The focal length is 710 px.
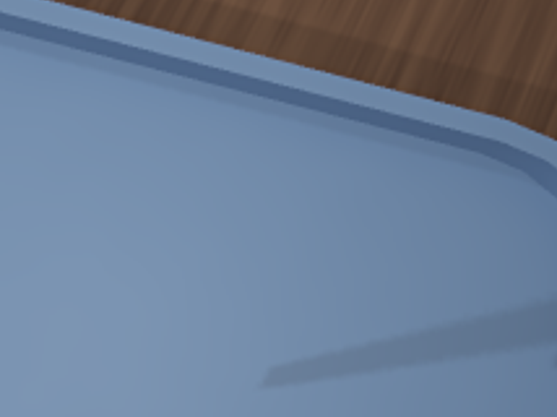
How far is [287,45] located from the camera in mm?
245

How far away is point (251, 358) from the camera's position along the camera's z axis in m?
0.22

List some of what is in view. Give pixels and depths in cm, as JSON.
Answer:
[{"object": "tray", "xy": [105, 340], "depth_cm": 20.6}]

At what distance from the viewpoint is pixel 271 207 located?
0.23 m

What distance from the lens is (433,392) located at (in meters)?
0.23
